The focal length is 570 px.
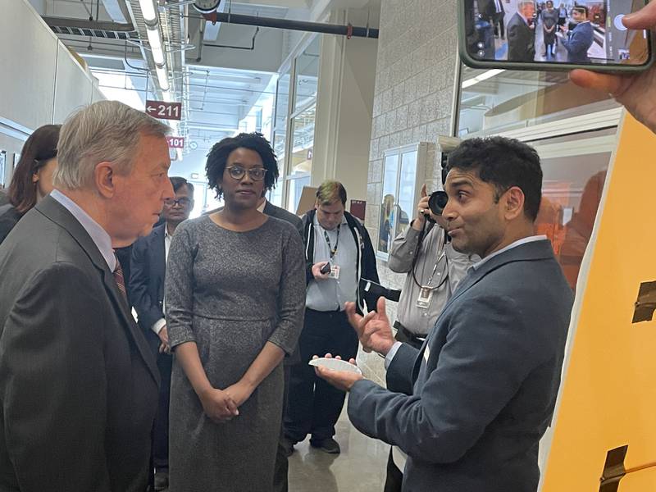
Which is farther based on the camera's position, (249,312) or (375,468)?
(375,468)

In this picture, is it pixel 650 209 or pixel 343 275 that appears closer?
pixel 650 209

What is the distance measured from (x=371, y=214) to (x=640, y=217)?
4630 millimetres

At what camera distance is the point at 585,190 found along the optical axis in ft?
7.48

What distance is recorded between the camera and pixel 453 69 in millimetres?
3648

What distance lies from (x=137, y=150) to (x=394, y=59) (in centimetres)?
403

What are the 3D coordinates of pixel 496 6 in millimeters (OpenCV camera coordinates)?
(186, -264, 627)

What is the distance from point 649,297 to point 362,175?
6.74 meters

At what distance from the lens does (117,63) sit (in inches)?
551

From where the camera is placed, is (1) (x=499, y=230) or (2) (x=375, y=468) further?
(2) (x=375, y=468)

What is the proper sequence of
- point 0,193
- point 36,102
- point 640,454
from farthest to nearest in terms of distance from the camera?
point 36,102, point 0,193, point 640,454

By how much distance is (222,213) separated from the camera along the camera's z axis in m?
2.23

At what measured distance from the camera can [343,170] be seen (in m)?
7.40

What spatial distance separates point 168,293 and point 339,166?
544cm

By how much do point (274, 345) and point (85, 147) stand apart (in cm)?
114

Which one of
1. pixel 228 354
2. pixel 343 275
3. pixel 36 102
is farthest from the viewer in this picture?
pixel 36 102

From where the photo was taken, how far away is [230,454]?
207cm

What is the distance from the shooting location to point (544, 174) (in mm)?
2592

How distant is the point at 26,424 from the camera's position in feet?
3.33

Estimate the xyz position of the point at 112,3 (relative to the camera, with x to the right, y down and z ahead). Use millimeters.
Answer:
(-2898, -3262, 7641)

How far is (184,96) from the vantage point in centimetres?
1399

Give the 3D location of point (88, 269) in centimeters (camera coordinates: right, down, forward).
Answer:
(-46, 4, 109)

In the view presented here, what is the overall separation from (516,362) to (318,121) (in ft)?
22.5
